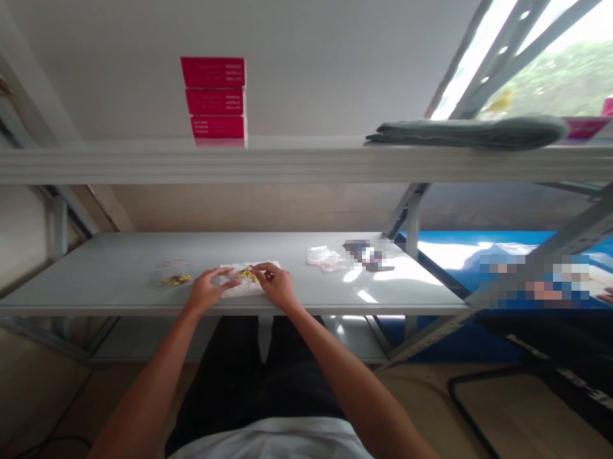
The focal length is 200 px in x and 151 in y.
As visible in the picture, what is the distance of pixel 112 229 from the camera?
755 mm

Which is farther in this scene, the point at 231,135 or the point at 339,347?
the point at 231,135

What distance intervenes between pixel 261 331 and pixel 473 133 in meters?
0.687

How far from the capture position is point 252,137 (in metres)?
0.750

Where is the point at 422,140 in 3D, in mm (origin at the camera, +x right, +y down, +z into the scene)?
(131, -140, 281)

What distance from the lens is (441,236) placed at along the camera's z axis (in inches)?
35.02

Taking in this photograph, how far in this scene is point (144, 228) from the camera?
35.00 inches

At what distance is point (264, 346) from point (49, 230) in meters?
0.847

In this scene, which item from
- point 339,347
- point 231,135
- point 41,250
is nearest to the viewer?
point 339,347

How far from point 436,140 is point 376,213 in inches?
37.06

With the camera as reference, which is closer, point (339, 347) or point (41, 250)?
point (339, 347)

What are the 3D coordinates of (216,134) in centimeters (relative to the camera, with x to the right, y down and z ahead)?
(-18.4, -26.1, 39.0)

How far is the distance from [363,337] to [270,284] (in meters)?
0.822

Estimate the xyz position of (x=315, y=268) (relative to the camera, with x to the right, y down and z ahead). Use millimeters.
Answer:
(21, 148, 608)

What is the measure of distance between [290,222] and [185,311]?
0.809 metres

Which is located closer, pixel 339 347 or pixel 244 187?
pixel 339 347

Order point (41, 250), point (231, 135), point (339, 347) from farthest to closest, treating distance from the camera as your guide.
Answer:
point (41, 250)
point (231, 135)
point (339, 347)

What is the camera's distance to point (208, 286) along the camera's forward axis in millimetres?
408

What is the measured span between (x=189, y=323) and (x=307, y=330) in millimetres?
225

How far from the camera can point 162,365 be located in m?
0.291

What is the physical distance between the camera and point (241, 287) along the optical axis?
488mm

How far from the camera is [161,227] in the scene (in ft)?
3.025

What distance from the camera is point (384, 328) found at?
943 mm
